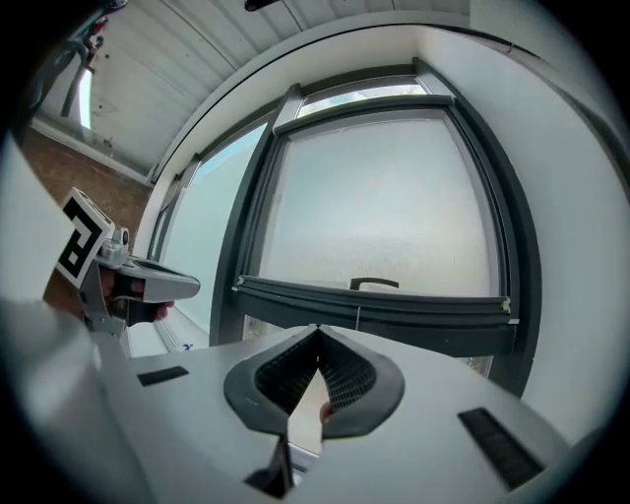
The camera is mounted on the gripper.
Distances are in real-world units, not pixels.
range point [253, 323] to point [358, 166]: 712 millimetres
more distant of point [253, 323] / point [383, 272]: point [253, 323]
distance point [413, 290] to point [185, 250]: 1418 millimetres
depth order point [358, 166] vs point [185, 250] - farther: point [185, 250]
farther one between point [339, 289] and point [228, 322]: point [228, 322]
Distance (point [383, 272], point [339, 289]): 133 millimetres
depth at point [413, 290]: 342 millimetres
